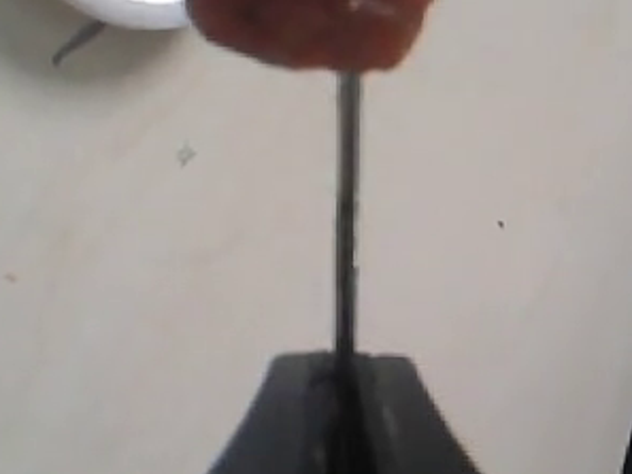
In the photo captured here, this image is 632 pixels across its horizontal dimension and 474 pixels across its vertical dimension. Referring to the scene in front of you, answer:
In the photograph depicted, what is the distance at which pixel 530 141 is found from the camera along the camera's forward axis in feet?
0.97

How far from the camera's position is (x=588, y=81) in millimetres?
319

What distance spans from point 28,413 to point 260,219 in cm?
6.4

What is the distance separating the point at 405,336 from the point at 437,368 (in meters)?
0.01

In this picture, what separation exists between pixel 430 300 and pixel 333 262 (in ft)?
0.12

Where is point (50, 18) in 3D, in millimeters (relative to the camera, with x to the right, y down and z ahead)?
(-49, -41, 192)

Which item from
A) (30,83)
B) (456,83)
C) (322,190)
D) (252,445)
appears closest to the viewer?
(252,445)

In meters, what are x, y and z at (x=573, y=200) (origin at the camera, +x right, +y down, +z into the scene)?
(0.076, -0.011, 0.309)

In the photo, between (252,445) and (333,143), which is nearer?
(252,445)

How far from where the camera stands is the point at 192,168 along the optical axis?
214 millimetres

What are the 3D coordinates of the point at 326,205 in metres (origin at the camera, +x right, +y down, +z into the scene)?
(0.002, -0.007, 0.239)

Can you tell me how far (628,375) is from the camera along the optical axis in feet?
1.07

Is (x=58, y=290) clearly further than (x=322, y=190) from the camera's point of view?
No

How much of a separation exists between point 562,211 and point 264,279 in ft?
0.38

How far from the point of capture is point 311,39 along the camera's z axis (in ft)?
0.32

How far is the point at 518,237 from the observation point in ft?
0.95

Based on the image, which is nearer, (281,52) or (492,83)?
(281,52)

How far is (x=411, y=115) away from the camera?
0.26 m

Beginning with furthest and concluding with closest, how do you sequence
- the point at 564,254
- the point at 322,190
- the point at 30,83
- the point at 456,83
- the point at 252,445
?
the point at 564,254
the point at 456,83
the point at 322,190
the point at 30,83
the point at 252,445

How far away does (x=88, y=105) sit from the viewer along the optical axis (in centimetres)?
19.8

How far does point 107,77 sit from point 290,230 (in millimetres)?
55

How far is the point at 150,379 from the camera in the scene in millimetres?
205

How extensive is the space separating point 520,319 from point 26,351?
14.7 cm
